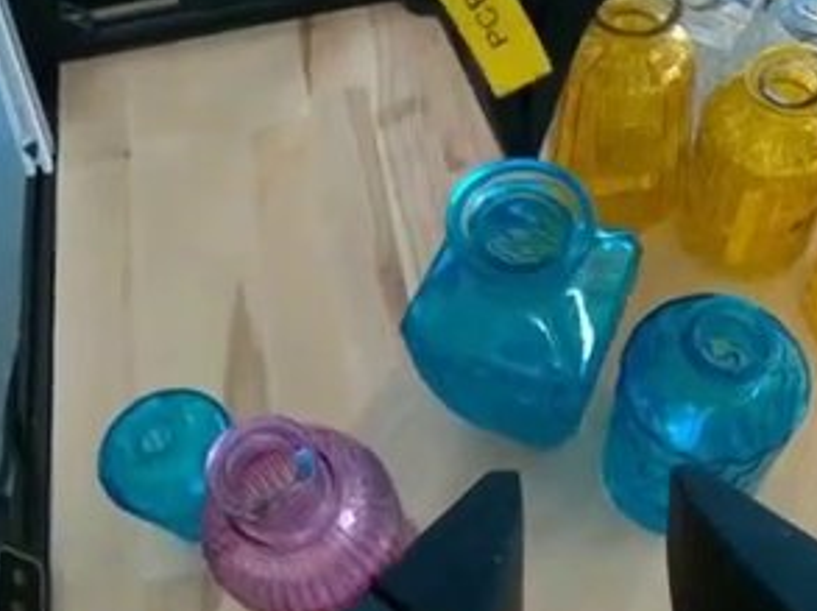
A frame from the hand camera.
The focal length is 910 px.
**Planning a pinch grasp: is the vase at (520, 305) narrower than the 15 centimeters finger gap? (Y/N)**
Y

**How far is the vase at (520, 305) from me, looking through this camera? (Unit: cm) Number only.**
28.3

